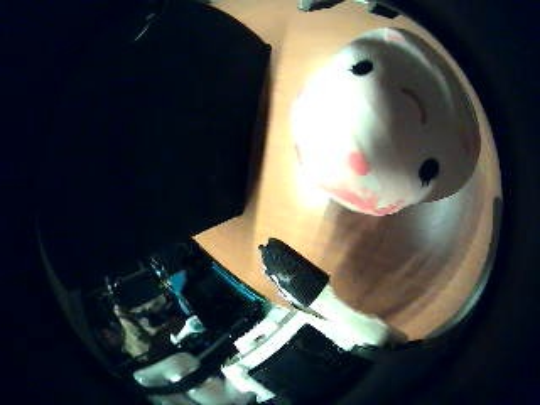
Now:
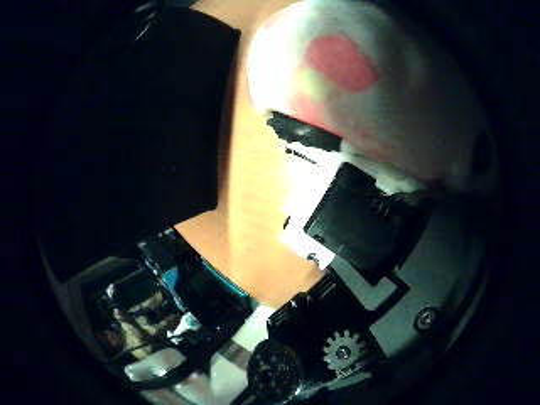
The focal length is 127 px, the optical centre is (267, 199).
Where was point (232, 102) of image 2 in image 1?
[265, 118]
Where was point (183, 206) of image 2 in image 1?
[216, 213]
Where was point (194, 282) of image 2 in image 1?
[203, 286]
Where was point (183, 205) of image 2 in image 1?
[216, 212]
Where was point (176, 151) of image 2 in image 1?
[215, 161]
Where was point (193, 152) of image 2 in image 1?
[229, 163]
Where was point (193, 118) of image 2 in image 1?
[231, 132]
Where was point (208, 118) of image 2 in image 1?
[243, 132]
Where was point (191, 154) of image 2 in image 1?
[227, 165]
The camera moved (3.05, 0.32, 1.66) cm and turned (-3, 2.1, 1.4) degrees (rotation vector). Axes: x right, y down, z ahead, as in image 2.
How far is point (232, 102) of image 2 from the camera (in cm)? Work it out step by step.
In image 1: (265, 118)
Lens distortion: too large to triangulate
Depth ~ 12.0 cm
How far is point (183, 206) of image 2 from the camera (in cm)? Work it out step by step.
In image 1: (216, 213)
Lens distortion: too large to triangulate
Depth ~ 13.4 cm
